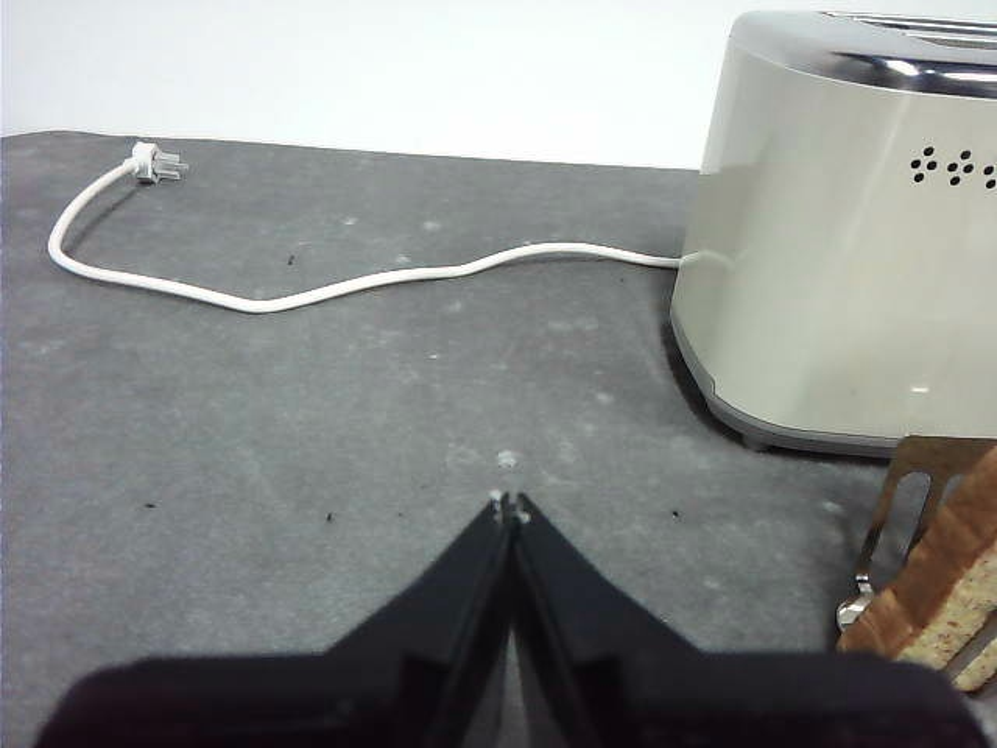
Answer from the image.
* **axial distance tip to the toaster:** 167 millimetres.
* **lateral and vertical end effector move to the toaster:** 132 millimetres to the right / 0 millimetres up.
